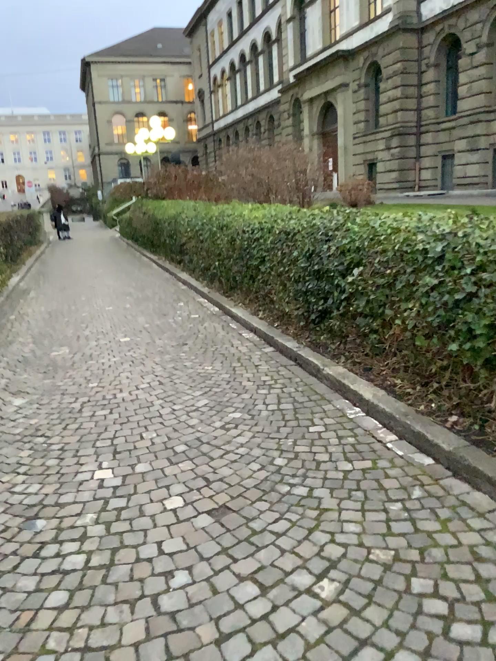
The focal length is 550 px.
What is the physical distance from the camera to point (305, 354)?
4.74 m

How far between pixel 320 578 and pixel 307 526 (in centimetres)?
33

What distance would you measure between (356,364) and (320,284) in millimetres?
942

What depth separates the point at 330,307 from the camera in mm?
4742

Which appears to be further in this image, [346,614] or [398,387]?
[398,387]

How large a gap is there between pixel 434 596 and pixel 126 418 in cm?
235

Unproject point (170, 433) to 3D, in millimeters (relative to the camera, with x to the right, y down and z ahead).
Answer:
(-478, 692, 3416)

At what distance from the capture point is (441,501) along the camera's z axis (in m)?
2.48

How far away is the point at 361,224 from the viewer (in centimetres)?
462

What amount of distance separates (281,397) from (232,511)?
1.47 metres

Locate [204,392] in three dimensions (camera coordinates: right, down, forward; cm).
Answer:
(-32, 52, 410)

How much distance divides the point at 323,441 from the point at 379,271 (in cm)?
147

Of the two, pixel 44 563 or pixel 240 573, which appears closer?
pixel 240 573

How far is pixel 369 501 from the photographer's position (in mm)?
2523

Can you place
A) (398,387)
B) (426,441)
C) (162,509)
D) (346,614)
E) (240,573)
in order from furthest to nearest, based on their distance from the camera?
(398,387) > (426,441) > (162,509) > (240,573) > (346,614)

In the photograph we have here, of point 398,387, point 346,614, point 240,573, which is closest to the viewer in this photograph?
point 346,614

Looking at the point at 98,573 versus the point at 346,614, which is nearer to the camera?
the point at 346,614

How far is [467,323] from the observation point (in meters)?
3.15

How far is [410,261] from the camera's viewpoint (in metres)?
3.67

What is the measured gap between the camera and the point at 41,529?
2.49 meters

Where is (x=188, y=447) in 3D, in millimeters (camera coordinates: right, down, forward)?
(-344, 728, 3219)

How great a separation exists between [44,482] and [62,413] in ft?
3.40

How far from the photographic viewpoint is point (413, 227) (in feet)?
12.8
